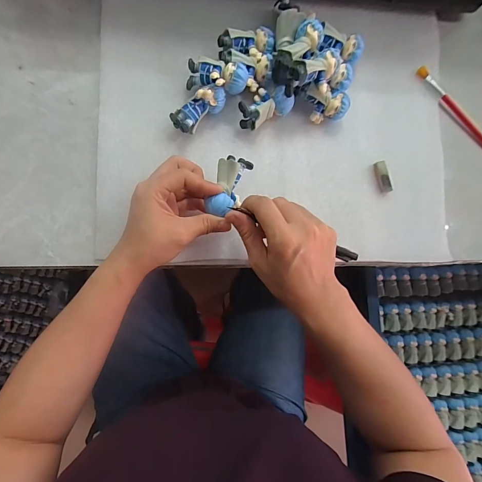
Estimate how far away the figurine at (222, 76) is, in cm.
31.3
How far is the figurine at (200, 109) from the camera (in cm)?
31.7
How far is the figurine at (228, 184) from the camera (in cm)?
28.8
